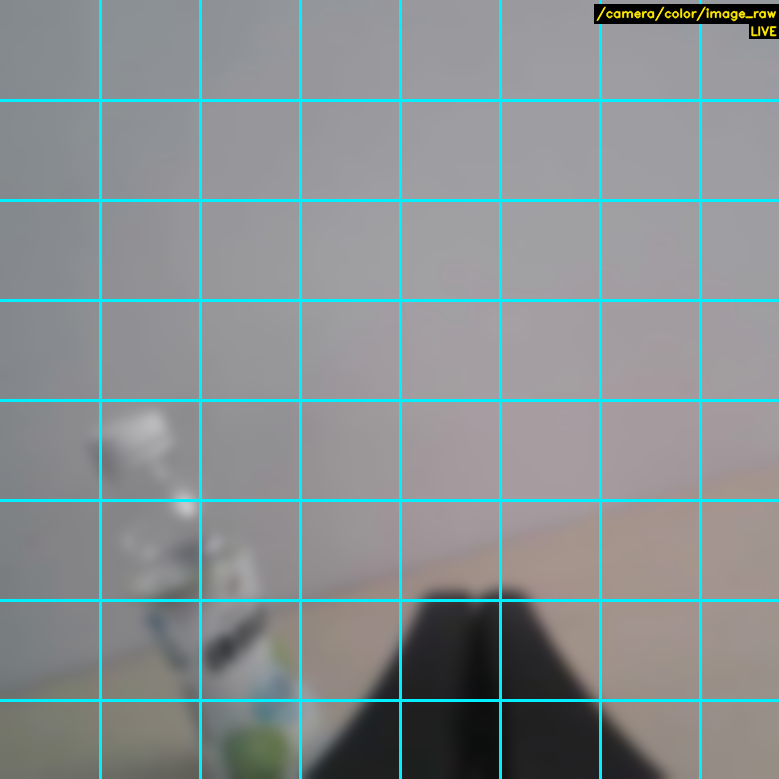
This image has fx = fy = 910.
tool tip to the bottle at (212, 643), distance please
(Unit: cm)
38 centimetres.
